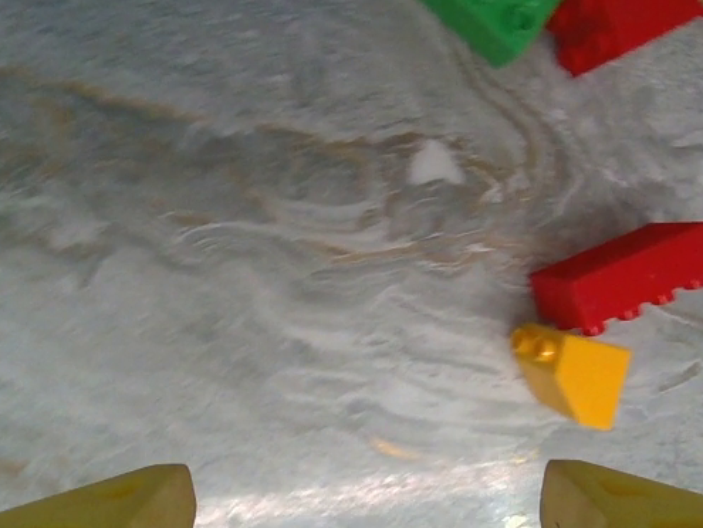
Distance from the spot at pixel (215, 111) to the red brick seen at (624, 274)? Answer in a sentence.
It comes to 6.2 inches.

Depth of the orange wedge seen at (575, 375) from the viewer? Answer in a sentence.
The camera is 7.8 inches from the orange wedge seen at (575, 375).

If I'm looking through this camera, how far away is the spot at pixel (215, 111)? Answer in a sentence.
I'd say 7.8 inches.

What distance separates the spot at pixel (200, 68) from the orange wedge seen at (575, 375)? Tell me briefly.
approx 6.8 inches

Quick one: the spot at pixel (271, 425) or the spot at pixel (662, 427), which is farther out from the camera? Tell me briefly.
the spot at pixel (662, 427)

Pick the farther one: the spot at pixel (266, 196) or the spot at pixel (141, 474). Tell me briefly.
The spot at pixel (266, 196), by depth.

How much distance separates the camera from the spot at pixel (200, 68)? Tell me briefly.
7.8 inches or so.

